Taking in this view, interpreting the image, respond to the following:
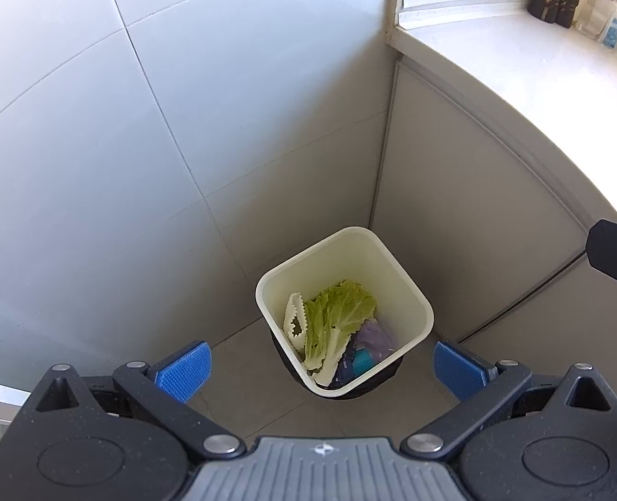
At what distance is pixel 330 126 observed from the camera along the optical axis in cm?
54.9

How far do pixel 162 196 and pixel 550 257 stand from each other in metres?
0.597

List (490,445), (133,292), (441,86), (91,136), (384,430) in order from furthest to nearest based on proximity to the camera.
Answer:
(384,430) → (133,292) → (441,86) → (91,136) → (490,445)

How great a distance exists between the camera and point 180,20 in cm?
29.2

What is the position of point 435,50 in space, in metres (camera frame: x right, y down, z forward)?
(0.175, -0.283, 0.404)

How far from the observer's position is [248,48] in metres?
0.364

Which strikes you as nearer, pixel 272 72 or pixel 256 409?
pixel 272 72

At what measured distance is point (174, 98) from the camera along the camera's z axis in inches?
14.44

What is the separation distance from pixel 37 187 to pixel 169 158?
18.6cm

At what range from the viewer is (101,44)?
10.36 inches

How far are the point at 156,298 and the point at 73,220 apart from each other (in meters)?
0.273

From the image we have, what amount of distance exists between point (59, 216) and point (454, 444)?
0.500 m

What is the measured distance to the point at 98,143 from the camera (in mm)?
350

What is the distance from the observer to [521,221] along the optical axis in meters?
0.466

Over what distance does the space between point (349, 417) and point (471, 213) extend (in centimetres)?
64.8

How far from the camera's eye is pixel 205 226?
0.572 metres

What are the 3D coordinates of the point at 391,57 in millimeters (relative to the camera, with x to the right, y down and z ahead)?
(133, -317, 492)

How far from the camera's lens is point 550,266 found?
44.8cm

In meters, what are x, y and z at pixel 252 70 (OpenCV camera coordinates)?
(-0.071, -0.228, 0.392)

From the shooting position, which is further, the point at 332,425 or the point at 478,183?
the point at 332,425

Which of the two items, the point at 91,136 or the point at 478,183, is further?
the point at 478,183

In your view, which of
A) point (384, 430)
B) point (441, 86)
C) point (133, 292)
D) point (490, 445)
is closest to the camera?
point (490, 445)

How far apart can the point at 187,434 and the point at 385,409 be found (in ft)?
3.111
